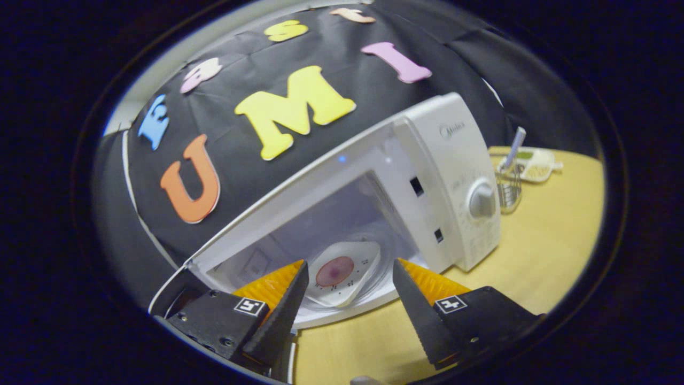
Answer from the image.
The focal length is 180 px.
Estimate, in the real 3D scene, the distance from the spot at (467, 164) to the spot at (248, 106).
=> approximately 63 cm
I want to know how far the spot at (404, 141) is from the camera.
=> approximately 15 cm
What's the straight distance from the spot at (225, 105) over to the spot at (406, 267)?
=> approximately 71 cm
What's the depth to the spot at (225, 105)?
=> approximately 42 cm
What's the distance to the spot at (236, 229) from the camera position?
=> approximately 16 cm
